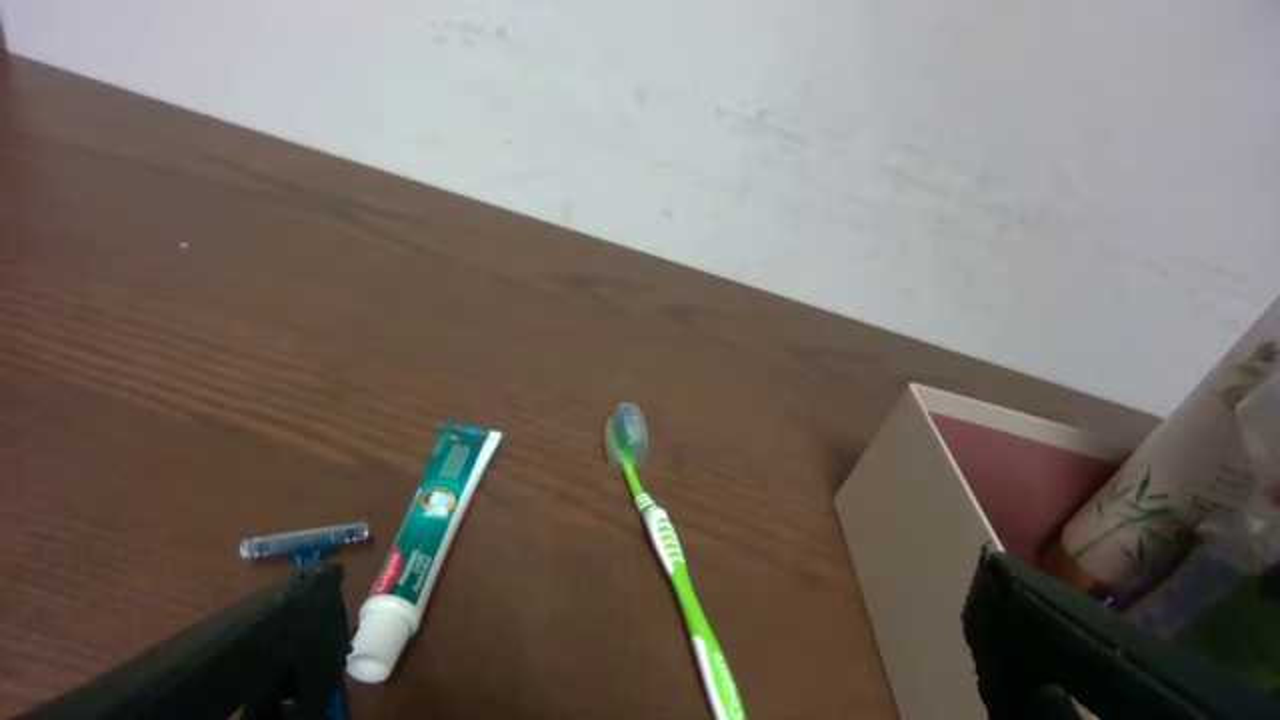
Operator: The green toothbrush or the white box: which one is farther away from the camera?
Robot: It's the green toothbrush.
